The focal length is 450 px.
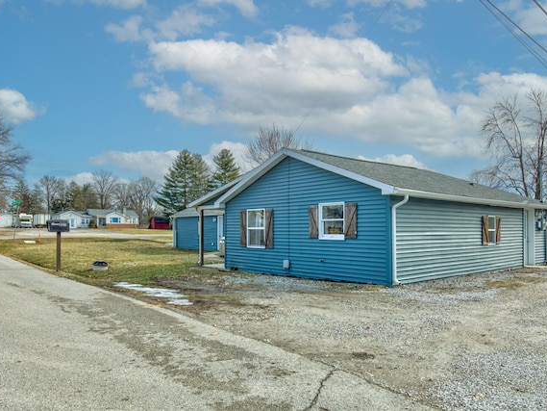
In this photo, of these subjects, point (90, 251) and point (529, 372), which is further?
point (90, 251)

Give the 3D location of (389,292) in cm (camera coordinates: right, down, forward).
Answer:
(257, 191, 1002)

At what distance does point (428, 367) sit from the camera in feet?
15.7

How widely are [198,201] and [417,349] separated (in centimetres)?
1222

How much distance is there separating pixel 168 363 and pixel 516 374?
354cm

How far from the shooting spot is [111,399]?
3.73 m

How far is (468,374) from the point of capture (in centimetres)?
455

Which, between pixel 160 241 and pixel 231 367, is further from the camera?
pixel 160 241

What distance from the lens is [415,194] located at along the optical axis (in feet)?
36.2

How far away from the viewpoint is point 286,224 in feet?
44.0

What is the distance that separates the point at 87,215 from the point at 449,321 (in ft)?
248

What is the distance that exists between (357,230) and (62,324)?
729 cm

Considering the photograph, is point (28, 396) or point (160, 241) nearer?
point (28, 396)

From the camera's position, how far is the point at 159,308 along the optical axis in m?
7.89

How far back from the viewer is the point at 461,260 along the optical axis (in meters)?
13.3

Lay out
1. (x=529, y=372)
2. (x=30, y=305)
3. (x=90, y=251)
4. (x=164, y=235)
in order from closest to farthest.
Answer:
(x=529, y=372)
(x=30, y=305)
(x=90, y=251)
(x=164, y=235)

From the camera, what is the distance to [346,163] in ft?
42.9

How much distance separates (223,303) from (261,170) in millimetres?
6205

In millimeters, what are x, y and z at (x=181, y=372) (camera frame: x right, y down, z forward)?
(-914, 1656, 4453)

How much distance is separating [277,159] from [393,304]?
20.9ft

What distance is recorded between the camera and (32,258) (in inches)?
754

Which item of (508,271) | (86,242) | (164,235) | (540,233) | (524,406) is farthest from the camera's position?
(164,235)

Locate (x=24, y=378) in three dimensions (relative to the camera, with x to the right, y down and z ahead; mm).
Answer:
(-2337, 1625, 4196)
